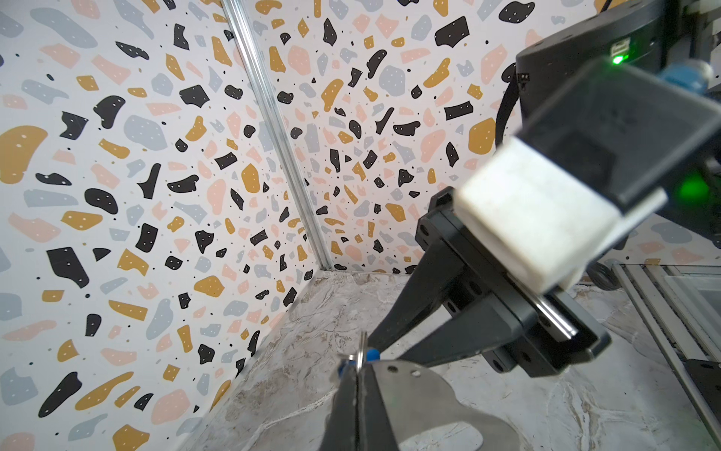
<question>Identify the one closer to the camera: the spot at 461,325 or the spot at 647,410.</question>
<answer>the spot at 461,325</answer>
<question>What is the distance between the camera and the spot at 479,193?</question>
<answer>6.5 centimeters</answer>
<question>Work out how far the spot at 647,410 is from the spot at 479,193.</question>
<answer>49.8 centimeters</answer>
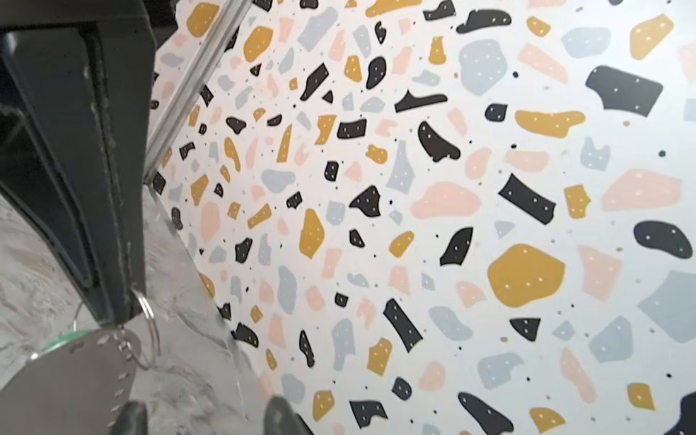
<question>Identify the one closer to the camera: the spot at 113,109 or the spot at 244,175.</question>
<answer>the spot at 113,109</answer>
<question>What is the distance between the camera and the spot at 673,392?</question>
<answer>49.9 centimeters</answer>
<question>Work out how far the spot at 673,392 is from the spot at 113,109.</question>
<answer>51.4 centimeters</answer>
